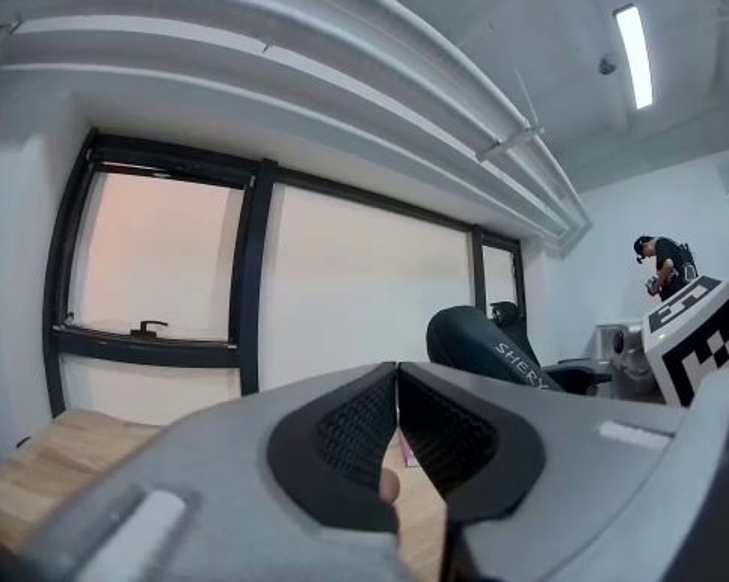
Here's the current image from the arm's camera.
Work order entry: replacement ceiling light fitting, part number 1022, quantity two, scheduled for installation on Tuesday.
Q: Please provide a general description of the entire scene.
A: The photo shows a white-walled indoor room seen through a wide-angle lens, with a gripper with black, textured fingertips in the foreground. Dark-framed windows line the wall beneath white pipes, and a black chair stands near the centre. On the right, someone in dark clothing stands behind a white object bearing black-and-white square patterns.
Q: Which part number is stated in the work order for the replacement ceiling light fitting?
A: Part number 1022
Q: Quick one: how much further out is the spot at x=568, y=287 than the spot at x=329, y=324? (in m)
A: 1.20 m
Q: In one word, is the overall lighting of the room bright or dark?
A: Bright
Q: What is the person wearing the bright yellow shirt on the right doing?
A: The shirt is black, not yellow; the person is looking down towards their hands.
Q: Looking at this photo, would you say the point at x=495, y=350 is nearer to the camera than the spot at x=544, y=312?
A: yes
